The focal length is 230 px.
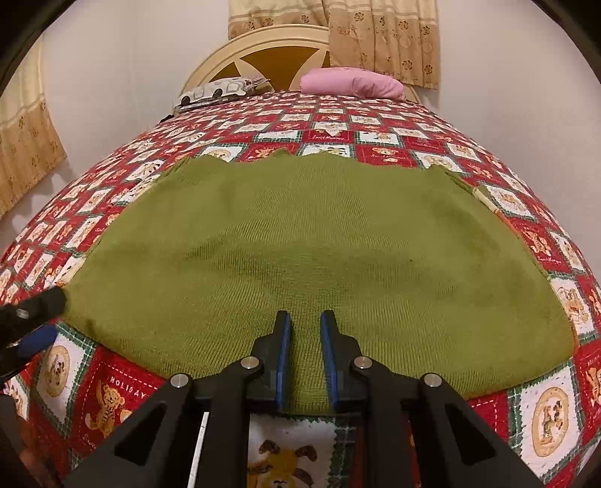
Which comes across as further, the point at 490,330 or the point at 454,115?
the point at 454,115

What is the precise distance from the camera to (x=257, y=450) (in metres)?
0.073

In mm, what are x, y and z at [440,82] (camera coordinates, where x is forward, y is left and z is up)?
(1075, -1002, 1278)

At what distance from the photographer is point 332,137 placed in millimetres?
374

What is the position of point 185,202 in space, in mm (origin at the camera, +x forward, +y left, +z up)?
(205, 117, 56)

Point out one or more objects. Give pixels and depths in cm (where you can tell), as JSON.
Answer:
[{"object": "grey patterned pillow", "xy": [217, 89], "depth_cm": 105.9}, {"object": "cream headboard", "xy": [263, 48]}, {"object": "small olive-green knit garment", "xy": [300, 244], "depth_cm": 15.1}, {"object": "pink pillow", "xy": [353, 83], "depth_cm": 85.7}]

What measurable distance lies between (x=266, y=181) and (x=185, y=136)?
503 mm

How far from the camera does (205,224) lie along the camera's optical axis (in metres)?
0.175

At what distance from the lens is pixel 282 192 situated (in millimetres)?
204

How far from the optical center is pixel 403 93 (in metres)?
0.853

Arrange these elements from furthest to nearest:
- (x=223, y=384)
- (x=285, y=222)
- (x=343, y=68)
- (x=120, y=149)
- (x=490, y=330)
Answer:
1. (x=343, y=68)
2. (x=120, y=149)
3. (x=285, y=222)
4. (x=490, y=330)
5. (x=223, y=384)

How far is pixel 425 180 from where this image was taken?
8.67 inches

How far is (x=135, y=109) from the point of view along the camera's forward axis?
137.0 cm

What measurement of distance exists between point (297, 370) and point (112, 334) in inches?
4.70

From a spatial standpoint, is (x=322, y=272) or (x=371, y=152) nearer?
(x=322, y=272)

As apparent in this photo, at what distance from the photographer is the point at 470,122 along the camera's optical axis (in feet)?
3.901

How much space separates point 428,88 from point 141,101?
2.414 m

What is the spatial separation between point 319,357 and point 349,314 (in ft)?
0.094
